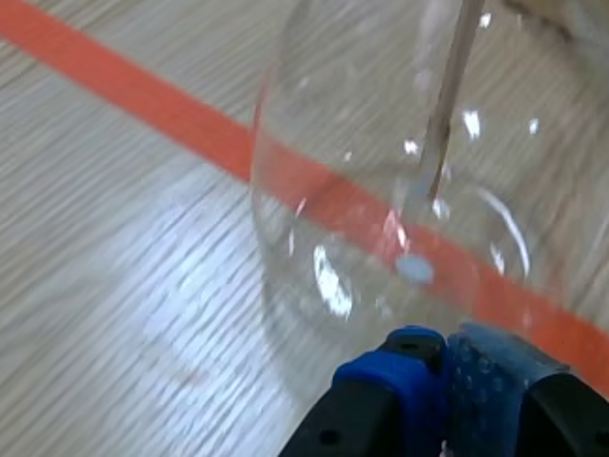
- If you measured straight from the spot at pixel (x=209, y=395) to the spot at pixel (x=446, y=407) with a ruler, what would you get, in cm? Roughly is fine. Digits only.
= 9
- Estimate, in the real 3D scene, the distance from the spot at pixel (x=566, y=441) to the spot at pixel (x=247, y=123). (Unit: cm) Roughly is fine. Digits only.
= 19
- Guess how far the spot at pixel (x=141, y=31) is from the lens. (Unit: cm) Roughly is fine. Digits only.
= 29
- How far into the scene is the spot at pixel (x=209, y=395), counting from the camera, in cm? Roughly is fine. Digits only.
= 20
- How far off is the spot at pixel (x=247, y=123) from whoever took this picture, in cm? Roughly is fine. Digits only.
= 26
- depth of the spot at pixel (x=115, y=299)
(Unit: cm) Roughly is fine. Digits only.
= 22
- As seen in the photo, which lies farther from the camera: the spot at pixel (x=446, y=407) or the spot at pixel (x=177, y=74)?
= spot at pixel (x=177, y=74)
